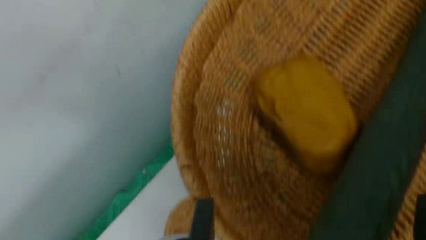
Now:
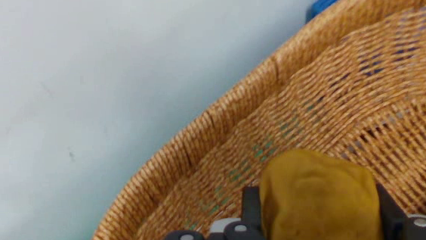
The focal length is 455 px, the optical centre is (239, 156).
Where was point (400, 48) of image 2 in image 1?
out of view
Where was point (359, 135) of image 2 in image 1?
out of view
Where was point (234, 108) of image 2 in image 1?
out of view
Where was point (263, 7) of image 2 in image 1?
out of view
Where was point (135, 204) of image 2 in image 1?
[199, 42]
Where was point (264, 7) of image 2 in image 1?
out of view
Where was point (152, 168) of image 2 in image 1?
[207, 14]
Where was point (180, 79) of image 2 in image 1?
out of view
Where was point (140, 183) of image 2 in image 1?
[200, 26]
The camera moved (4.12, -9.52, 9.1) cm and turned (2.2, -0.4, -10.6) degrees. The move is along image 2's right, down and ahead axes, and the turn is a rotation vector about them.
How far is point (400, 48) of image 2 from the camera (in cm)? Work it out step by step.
Match in image 1: out of view, so can't triangulate
Depth by eye: about 29.5 cm
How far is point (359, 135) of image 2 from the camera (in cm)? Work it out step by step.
Match in image 1: out of view, so can't triangulate
Depth by eye: about 30.0 cm
